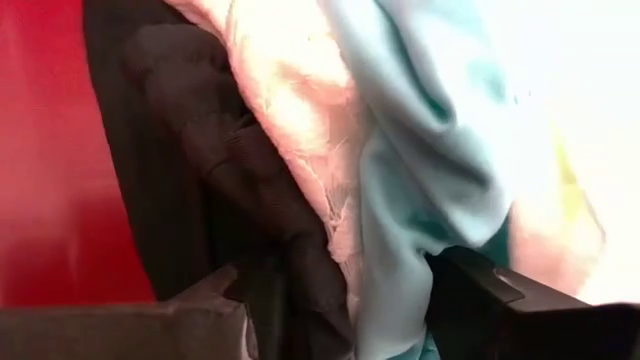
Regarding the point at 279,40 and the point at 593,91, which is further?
the point at 593,91

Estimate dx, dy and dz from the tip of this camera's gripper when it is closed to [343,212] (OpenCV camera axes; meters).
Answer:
(-0.005, -0.012, -0.027)

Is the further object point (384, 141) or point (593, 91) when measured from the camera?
point (593, 91)

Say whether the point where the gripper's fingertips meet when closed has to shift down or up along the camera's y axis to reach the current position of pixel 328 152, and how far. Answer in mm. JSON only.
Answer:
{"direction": "up", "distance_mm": 27}

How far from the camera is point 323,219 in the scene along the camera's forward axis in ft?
0.278

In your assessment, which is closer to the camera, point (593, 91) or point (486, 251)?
point (486, 251)

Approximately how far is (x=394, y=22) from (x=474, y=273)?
61 mm

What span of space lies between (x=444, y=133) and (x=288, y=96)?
0.128ft

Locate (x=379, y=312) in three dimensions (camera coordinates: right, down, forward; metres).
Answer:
(0.014, 0.033, 0.082)

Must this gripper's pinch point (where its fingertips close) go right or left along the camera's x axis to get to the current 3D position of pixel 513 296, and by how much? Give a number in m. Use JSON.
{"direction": "right", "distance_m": 0.025}

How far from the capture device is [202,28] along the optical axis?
0.101m

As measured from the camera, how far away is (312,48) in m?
0.082

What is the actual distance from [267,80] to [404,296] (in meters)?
0.064

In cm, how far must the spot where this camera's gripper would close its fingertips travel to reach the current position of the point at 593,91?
11.9

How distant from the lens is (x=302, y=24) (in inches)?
3.23

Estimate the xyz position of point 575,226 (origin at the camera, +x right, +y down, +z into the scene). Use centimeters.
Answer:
(8.0, 1.4, 10.2)

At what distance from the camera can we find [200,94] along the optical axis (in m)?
0.096

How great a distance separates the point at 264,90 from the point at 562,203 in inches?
3.79

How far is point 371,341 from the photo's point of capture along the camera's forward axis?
0.085 metres

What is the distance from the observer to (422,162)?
0.076 meters

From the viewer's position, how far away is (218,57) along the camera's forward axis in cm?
10.0

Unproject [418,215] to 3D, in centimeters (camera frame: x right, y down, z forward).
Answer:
(2.3, 0.8, 7.9)

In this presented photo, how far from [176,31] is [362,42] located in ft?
0.196

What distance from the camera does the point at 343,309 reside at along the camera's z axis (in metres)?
0.086

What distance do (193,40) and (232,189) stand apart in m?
0.048
